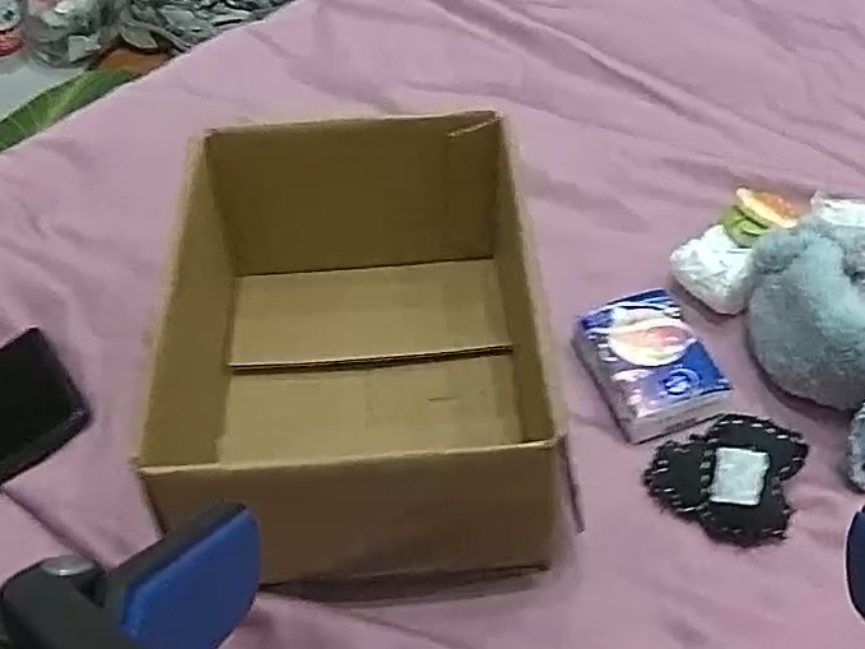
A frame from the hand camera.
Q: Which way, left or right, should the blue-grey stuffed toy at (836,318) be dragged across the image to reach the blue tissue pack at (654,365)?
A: left
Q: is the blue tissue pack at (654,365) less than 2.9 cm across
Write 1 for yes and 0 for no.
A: 0
